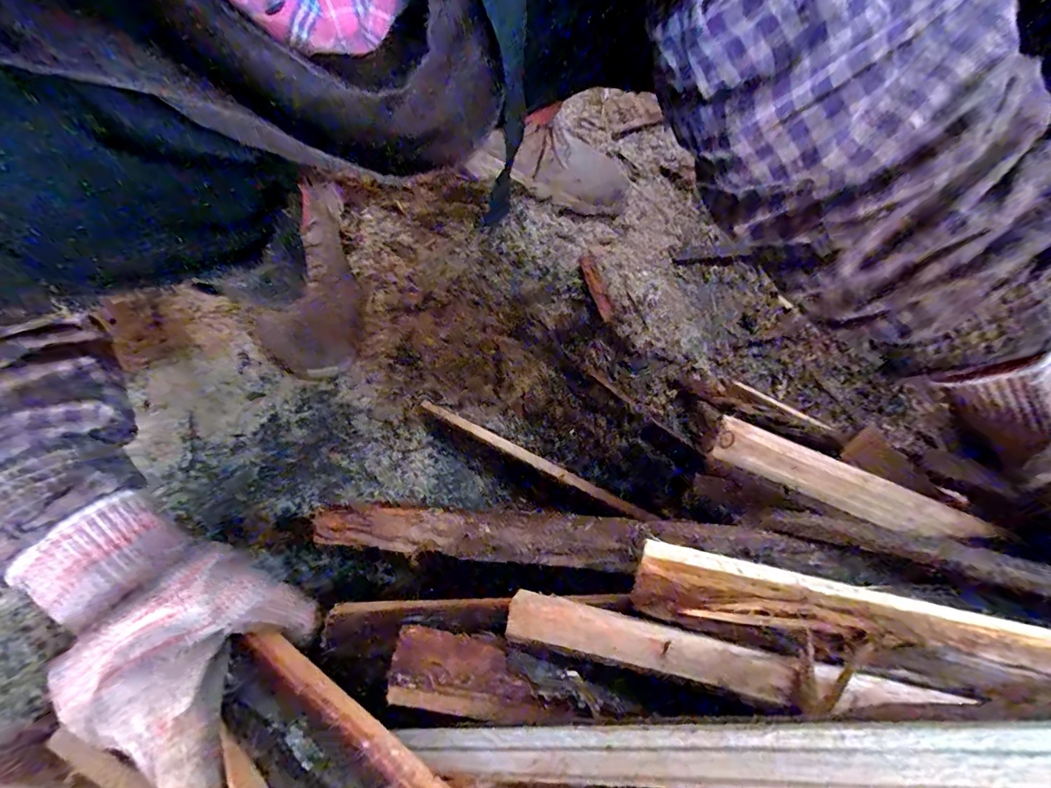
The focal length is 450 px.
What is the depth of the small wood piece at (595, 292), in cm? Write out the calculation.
Edge pixels: (583, 254), (613, 323)
Actual size ≈ 7.1 cm
Size in the image = sqrt((613 - 583)^2 + (323 - 254)^2) = 75 px
Distance from the camera = focal length * actual size / size in the image = 450 * 7.1 / 75 = 42.6 cm
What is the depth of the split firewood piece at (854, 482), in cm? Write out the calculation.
Edge pixels: (719, 424), (999, 537)
Actual size ≈ 15.6 cm
Size in the image = sqrt((999 - 719)^2 + (537 - 424)^2) = 302 px
Distance from the camera = focal length * actual size / size in the image = 450 * 15.6 / 302 = 23.2 cm
